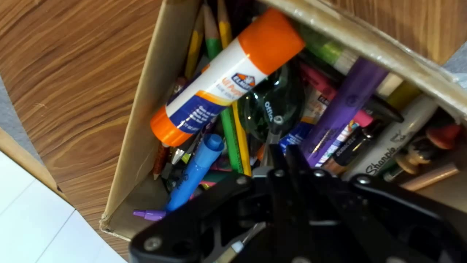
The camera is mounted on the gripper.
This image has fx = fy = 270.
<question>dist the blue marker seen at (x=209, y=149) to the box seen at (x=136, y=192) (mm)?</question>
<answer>113 millimetres</answer>
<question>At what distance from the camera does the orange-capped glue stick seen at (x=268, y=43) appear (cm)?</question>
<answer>13.0 centimetres</answer>
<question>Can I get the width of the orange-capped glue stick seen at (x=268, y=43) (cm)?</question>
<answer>2.4 centimetres</answer>
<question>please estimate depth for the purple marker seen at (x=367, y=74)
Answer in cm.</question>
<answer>15.1 centimetres</answer>
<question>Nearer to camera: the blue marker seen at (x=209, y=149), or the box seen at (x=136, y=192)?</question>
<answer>the blue marker</answer>
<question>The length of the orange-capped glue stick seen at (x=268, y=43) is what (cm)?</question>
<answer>9.9 centimetres</answer>
